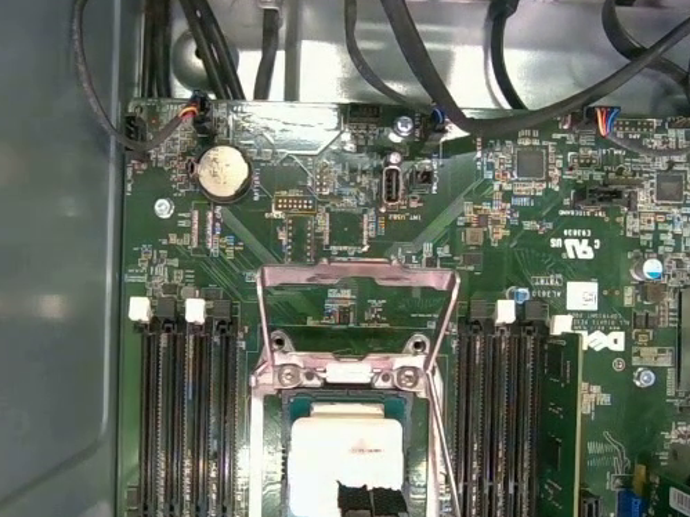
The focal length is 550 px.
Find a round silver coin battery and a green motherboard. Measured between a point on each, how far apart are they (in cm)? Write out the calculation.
Round silver coin battery: pixel (223, 174), depth: about 21.3 cm
Green motherboard: pixel (354, 212), depth: about 22.1 cm
Gap across the image: about 5.3 cm
Depth gap = 22.1 - 21.3 = 0.8 cm
Distance = sqrt(gap across the image^2 + depth gap^2) = sqrt(5.3^2 + 0.8^2) = 5.4 cm
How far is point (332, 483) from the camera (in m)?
0.21
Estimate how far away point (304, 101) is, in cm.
23.5
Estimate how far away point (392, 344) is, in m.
0.22
